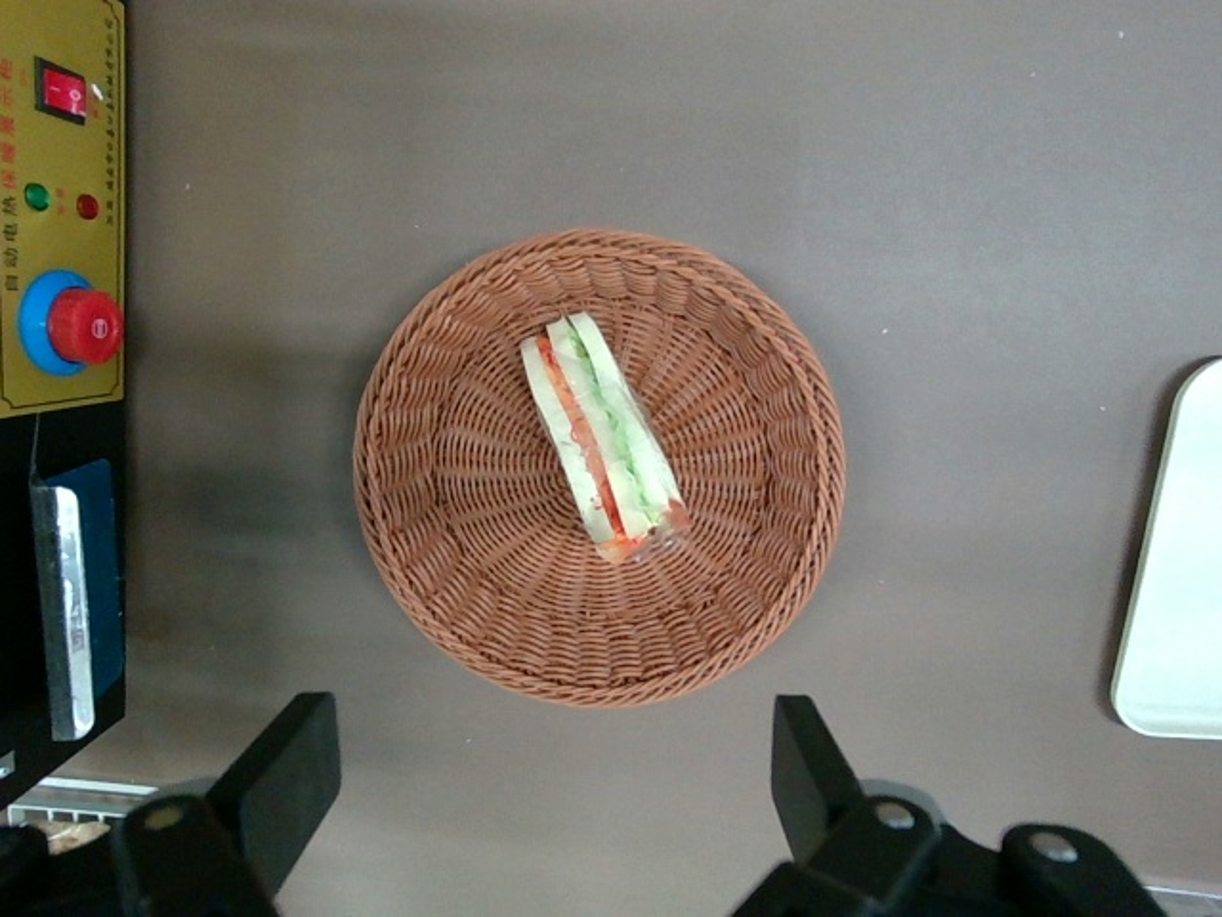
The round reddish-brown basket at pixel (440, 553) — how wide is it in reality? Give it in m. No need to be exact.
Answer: 0.29 metres
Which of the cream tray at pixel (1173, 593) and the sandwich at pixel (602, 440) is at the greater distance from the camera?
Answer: the cream tray
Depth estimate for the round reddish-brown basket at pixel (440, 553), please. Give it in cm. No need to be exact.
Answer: 49 centimetres
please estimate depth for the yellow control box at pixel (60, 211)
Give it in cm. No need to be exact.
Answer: 40 centimetres
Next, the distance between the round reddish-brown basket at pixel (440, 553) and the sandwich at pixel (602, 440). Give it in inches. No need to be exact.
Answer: 6 inches
